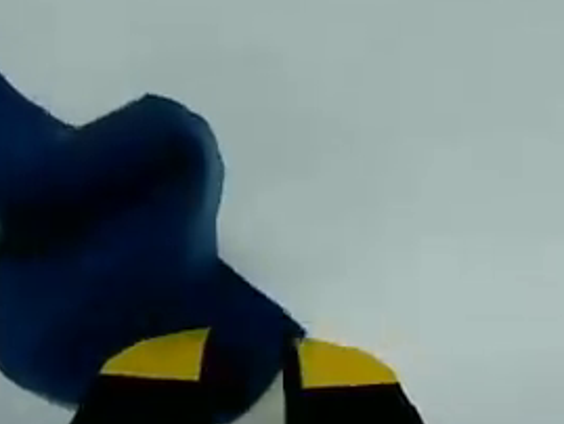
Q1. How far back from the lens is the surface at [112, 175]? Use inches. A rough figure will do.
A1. about 6 in

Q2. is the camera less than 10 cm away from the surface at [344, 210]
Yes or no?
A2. no

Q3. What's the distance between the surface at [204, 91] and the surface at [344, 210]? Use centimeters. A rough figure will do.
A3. about 7 cm

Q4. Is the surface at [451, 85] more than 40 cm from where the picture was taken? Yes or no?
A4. no

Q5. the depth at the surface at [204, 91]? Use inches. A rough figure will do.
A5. about 6 in

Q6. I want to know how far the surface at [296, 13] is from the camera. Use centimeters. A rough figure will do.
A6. about 19 cm

